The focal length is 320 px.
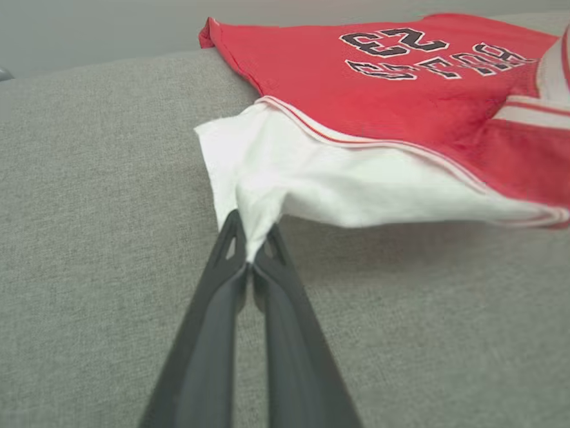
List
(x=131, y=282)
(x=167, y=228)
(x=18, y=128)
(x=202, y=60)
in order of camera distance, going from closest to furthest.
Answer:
(x=131, y=282) < (x=167, y=228) < (x=18, y=128) < (x=202, y=60)

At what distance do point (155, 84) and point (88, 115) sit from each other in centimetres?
6.3

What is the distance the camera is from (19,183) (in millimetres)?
176

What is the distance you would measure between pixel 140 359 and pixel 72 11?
0.50 m

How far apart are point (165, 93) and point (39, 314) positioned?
0.599 ft

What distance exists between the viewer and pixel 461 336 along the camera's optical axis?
0.16 meters

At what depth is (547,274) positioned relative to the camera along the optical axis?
0.619ft

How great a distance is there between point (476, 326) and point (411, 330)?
3.3 centimetres

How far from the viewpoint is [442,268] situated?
0.595ft

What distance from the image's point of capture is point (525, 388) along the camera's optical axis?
153 mm

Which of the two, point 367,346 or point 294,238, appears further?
point 294,238

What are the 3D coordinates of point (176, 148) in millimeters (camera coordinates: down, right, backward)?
(-45, -75, -209)

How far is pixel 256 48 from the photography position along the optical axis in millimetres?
284

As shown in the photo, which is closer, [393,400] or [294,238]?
[393,400]

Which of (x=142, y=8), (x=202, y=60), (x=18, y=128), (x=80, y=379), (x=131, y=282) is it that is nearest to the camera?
(x=80, y=379)

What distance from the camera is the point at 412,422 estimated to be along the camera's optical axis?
0.457ft

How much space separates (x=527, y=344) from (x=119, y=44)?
22.59 inches

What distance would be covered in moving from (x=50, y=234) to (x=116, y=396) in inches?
3.73

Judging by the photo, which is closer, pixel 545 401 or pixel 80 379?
pixel 80 379

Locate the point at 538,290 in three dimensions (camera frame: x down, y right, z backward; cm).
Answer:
(4.0, 13.2, -18.2)

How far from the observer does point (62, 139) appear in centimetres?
20.0

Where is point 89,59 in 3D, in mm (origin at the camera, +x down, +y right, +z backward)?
(-249, -311, -450)

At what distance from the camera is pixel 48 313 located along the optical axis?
0.14 m
